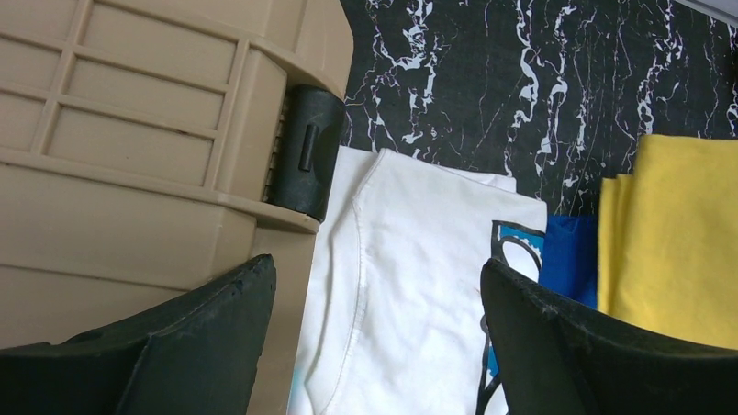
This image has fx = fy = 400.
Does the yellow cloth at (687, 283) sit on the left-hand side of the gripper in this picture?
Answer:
no
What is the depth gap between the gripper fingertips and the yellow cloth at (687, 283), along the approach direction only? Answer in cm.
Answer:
9.3
